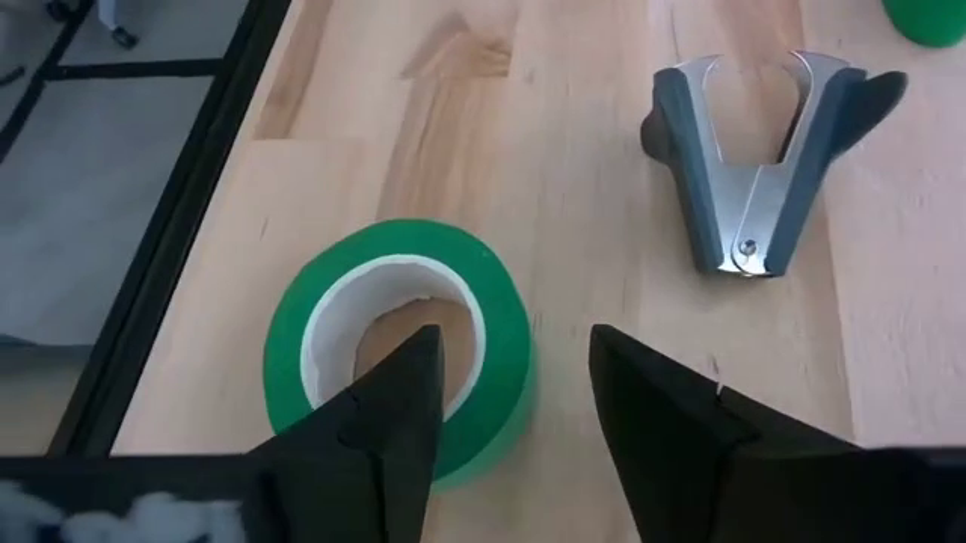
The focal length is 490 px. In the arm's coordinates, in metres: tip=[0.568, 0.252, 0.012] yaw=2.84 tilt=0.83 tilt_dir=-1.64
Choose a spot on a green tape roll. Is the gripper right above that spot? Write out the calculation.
Green tape roll: pixel (504, 350)
Spot straight below the gripper: (527, 354)
Error right in the picture ≈ -0.003 m
Error up in the picture ≈ -0.002 m
Picture right, in the arm's axes = (cos(yaw), sin(yaw)) = (cos(2.84), sin(2.84)) = (-0.955, 0.297)
Picture up, in the arm's axes = (-sin(yaw), cos(yaw)) = (-0.297, -0.955)
Move = error right × picture right + error up × picture up = -0.003 × (-0.955, 0.297) + (-0.002) × (-0.297, -0.955) = (0.003, 0.001) m
Target = tip + move = (0.568, 0.252) + (0.003, 0.001) = (0.571, 0.253) m
Distance to move = √(0.003² + 0.001²) = 0.003 m
Lined up (within 0.02 m)? 0.003 < 0.02, so yes
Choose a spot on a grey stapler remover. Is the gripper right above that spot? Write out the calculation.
Grey stapler remover: pixel (750, 174)
Spot straight below the gripper: (527, 354)
Error right in the picture ≈ 0.054 m
Error up in the picture ≈ 0.039 m
Picture right, in the arm's axes = (cos(yaw), sin(yaw)) = (cos(2.84), sin(2.84)) = (-0.955, 0.297)
Picture up, in the arm's axes = (-sin(yaw), cos(yaw)) = (-0.297, -0.955)
Move = error right × picture right + error up × picture up = 0.054 × (-0.955, 0.297) + 0.039 × (-0.297, -0.955) = (-0.063, -0.021) m
Target = tip + move = (0.568, 0.252) + (-0.063, -0.021) = (0.505, 0.231) m
Distance to move = √((-0.063)² + (-0.021)²) = 0.066 m
Lined up (within 0.02 m)? 0.066 ≥ 0.02, so no
